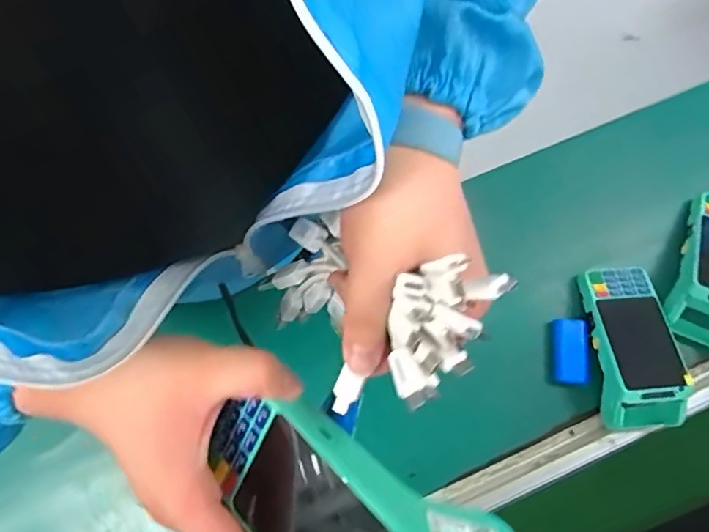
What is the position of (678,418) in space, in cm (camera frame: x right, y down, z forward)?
(33.7, 15.8, 55.4)

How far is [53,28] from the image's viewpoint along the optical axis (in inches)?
12.14

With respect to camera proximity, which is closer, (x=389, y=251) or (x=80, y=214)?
(x=389, y=251)

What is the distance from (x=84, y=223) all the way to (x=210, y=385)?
142 mm

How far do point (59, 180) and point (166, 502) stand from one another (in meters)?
0.20

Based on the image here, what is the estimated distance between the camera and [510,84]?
0.27 metres

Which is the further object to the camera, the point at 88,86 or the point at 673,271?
the point at 673,271

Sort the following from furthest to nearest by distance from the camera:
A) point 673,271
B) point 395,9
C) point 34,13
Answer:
point 673,271
point 34,13
point 395,9

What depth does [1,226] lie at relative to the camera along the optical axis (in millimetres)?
309

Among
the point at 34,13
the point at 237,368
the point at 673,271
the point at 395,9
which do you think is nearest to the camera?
the point at 395,9

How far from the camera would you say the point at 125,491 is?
1.872 feet

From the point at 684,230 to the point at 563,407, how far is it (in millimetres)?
254

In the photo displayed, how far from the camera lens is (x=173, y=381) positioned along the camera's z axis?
10.62 inches

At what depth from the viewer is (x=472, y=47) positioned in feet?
0.83

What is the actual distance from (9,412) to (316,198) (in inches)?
7.69

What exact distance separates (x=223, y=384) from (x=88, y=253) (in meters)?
0.14

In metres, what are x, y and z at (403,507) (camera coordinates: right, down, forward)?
(0.022, 0.109, 0.244)

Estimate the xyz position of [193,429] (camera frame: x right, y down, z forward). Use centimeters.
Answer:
(-7.8, 7.9, 26.4)

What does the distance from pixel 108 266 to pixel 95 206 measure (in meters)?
0.04

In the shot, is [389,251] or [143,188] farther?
[143,188]

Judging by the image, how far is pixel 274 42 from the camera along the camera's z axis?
31.5 cm

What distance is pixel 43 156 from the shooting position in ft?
1.05

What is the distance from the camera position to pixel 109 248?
1.110 feet
